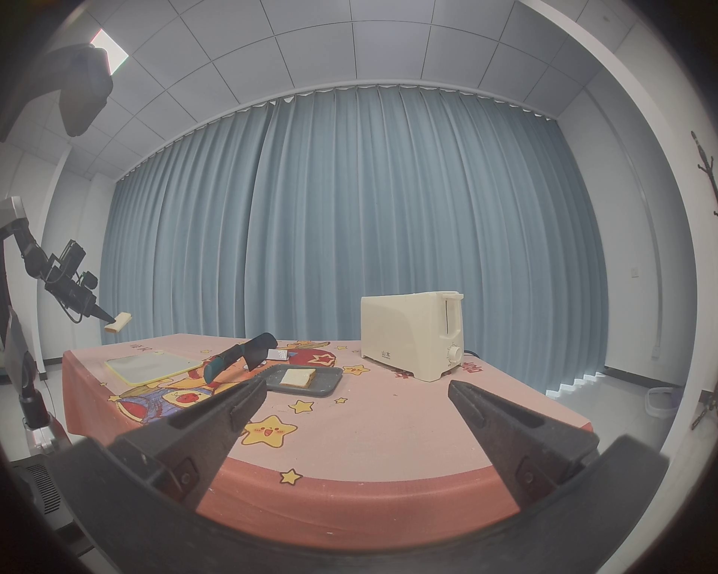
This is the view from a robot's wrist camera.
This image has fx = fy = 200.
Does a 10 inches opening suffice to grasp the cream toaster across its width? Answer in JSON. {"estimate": true}
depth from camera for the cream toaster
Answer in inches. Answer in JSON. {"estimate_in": 13.5}
